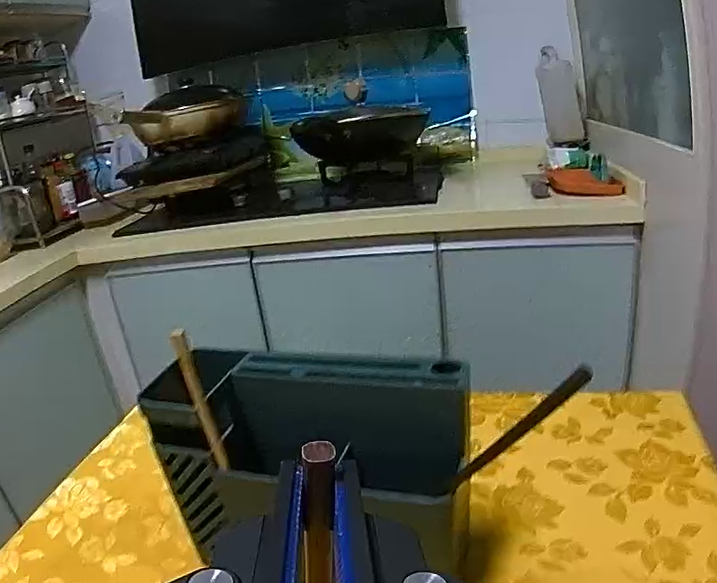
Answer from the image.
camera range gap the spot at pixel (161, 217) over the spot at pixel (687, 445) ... 83.0 cm.
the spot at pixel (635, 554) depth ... 34.6 cm.
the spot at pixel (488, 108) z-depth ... 141.6 cm.
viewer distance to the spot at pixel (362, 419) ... 33.7 cm.
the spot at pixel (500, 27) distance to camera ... 132.8 cm.
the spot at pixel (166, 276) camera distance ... 112.4 cm.
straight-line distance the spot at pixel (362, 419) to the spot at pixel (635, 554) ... 24.2 cm.
